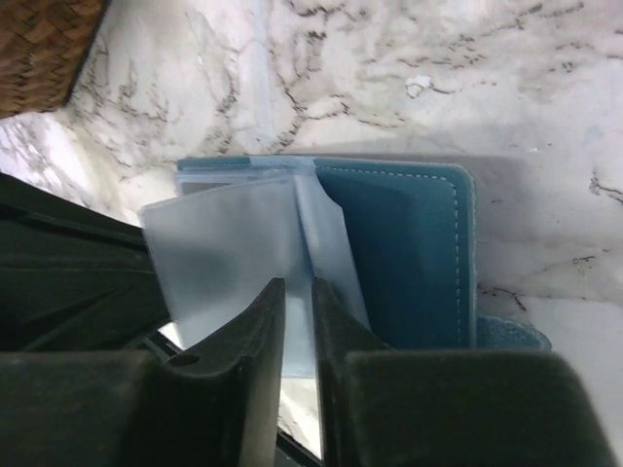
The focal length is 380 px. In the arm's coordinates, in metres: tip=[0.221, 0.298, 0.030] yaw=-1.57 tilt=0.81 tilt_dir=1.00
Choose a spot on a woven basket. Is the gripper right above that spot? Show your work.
Woven basket: at (46, 34)
Spot straight below the gripper: (298, 286)
Gap right in the picture ≈ -0.151 m
Gap up in the picture ≈ 0.091 m
Picture right, in the arm's axes = (cos(yaw), sin(yaw)) = (cos(-1.57), sin(-1.57)) = (0.001, -1.000)
Picture up, in the arm's axes = (-sin(yaw), cos(yaw)) = (1.000, 0.001)
Move = gap right · picture right + gap up · picture up = -0.151 · (0.001, -1.000) + 0.091 · (1.000, 0.001) = (0.091, 0.151) m
New position = tip + move = (0.221, 0.298) + (0.091, 0.151) = (0.312, 0.449) m
Length of the move = √(0.091² + 0.151²) = 0.176 m
Lined up (within 0.02 m)? 0.176 ≥ 0.02, so no
